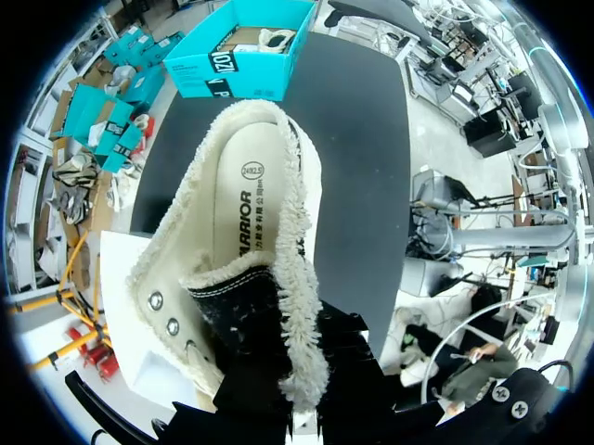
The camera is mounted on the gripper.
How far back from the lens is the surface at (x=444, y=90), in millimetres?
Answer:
Approximately 1187 mm.
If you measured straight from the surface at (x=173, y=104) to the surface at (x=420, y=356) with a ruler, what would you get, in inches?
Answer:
Approximately 84.4 in.
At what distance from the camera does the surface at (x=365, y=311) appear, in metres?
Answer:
Approximately 0.422 m.
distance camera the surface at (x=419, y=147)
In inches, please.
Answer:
Approximately 52.2 in.
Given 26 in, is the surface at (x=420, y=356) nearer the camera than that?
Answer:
No.
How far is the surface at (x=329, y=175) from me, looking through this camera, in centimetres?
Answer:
Approximately 42.2 cm.
